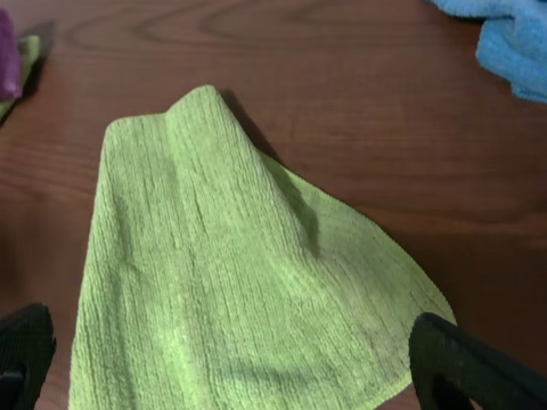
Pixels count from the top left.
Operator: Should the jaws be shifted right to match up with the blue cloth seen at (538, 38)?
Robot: yes
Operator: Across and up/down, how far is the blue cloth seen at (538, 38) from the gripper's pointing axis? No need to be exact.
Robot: right by 0.23 m, then up by 0.07 m
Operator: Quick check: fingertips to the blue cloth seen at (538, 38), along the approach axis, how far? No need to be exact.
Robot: 0.23 m
